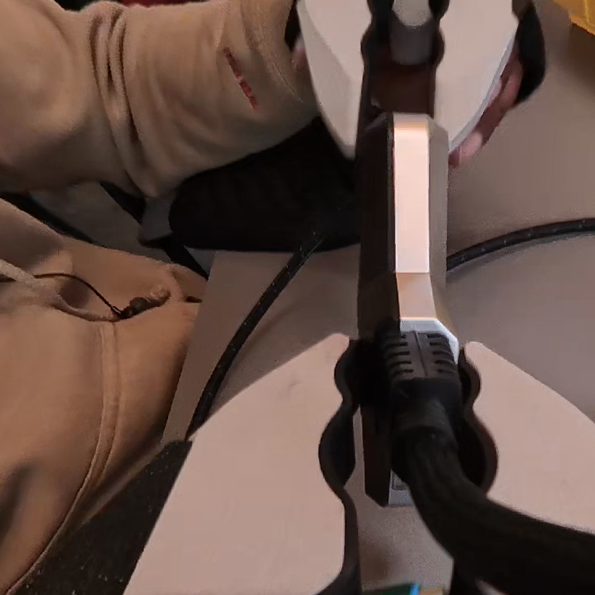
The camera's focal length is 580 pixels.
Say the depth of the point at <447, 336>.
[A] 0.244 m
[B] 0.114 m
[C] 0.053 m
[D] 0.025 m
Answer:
B
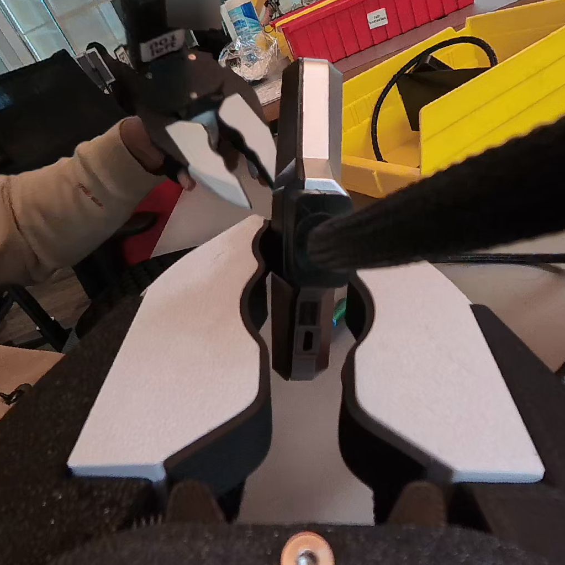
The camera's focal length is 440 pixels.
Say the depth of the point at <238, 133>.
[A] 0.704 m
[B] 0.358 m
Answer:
B
